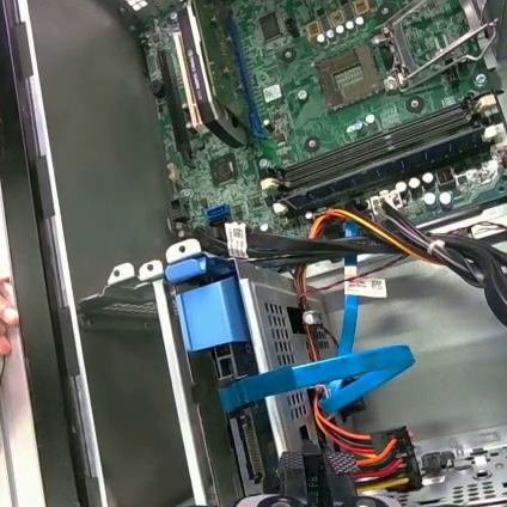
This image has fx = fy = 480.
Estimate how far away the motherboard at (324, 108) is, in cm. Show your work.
True size ≈ 25.3 cm
Opposite edges: (161, 126), (490, 90)
Size in the image = √((490 - 161)² + (126 - 90)²) = 331 px
Distance = focal length × true size / size in the image = 480 × 25.3 / 331 = 36.7 cm
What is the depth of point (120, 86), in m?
0.352
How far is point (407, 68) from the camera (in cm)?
32.6
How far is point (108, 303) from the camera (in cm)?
24.1
